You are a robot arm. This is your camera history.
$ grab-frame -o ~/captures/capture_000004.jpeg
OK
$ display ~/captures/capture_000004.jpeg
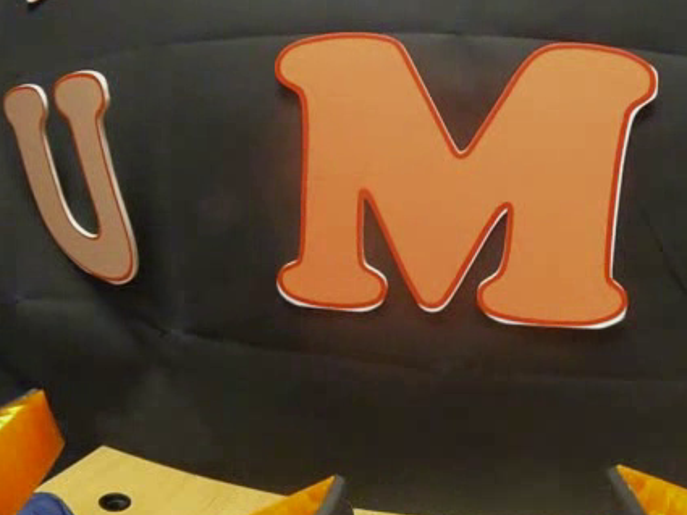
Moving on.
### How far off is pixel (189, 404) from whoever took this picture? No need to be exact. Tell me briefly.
I'd estimate 67cm.

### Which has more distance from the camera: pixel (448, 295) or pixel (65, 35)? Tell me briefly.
It would be pixel (65, 35).

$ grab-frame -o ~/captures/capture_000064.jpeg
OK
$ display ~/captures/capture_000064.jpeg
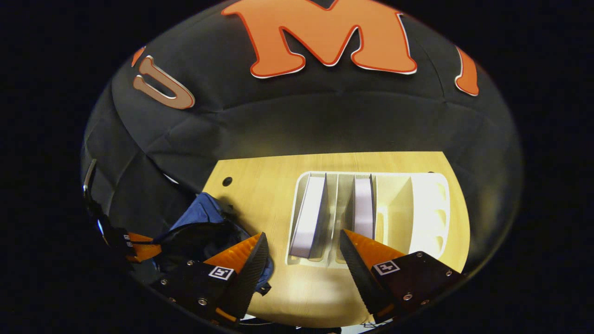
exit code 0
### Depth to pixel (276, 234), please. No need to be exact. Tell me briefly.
Looks like 42cm.

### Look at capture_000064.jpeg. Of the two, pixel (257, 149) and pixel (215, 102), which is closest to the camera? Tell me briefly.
pixel (215, 102)

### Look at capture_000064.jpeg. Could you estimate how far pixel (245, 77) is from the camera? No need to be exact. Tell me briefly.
I'd say 25cm.

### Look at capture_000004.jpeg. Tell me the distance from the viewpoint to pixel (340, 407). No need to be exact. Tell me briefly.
Looks like 59cm.

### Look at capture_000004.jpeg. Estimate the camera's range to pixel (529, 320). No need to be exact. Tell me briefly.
Pixel (529, 320) sits about 47cm away.

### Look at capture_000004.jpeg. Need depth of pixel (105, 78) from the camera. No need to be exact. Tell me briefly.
Close to 55cm.

